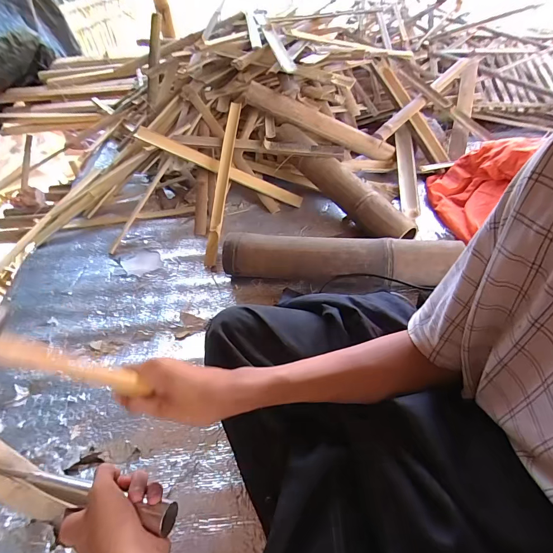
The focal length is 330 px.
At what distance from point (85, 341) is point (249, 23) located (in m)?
1.109

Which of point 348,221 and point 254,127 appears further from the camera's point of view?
point 254,127

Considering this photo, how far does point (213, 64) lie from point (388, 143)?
599mm

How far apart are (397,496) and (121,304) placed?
0.700 metres

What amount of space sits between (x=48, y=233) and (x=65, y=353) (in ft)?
1.554

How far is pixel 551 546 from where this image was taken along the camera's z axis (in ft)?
0.942

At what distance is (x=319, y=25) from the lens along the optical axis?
1.115 m

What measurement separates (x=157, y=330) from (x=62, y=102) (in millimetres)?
1394

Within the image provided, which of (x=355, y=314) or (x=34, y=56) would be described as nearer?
(x=355, y=314)

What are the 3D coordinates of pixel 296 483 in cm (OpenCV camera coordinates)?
(2.4, 25.1, 40.6)

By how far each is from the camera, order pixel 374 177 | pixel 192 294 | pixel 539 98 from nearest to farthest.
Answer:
pixel 192 294 → pixel 374 177 → pixel 539 98

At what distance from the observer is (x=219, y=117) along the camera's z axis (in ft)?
3.618

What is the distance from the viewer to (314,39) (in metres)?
1.063

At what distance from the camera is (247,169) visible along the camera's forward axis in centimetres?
107.2

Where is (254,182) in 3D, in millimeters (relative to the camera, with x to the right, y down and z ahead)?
(-63, -276, 983)

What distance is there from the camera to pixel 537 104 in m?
1.167

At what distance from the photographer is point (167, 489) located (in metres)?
0.531

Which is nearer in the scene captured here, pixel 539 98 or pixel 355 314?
pixel 355 314

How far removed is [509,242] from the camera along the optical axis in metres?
0.276

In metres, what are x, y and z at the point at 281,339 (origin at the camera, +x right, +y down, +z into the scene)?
(0.007, 0.094, 0.497)

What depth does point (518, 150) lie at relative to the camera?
835 millimetres

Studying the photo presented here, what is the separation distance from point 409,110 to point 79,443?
1210 mm

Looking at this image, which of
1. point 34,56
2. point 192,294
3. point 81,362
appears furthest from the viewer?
point 34,56
